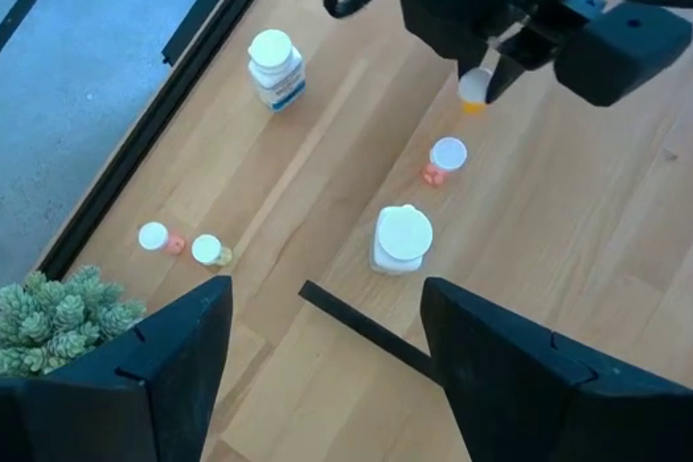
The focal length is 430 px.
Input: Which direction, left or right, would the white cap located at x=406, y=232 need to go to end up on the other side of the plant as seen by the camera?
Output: left
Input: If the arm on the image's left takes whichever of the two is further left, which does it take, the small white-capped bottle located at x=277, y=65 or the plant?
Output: the plant
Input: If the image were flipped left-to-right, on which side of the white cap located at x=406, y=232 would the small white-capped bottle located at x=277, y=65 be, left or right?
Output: right
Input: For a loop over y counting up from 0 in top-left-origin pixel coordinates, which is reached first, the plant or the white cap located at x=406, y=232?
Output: the white cap
